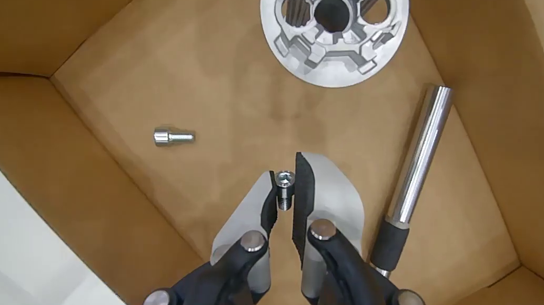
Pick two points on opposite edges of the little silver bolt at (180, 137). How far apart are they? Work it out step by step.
Real size ~ 2.6 cm
Endpoints: (153, 137), (195, 137)
Size in pixels = 195 - 153 = 42 px
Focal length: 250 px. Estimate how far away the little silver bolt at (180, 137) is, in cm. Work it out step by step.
Depth = focal length * real size / size in pixels = 250 * 2.6 / 42 = 15.5 cm
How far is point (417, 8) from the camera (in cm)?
14.1
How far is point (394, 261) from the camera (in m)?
0.175
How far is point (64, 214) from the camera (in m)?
0.117
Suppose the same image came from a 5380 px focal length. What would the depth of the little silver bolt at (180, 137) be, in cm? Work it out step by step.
Depth = focal length * real size / size in pixels = 5380 * 2.6 / 42 = 333.0 cm
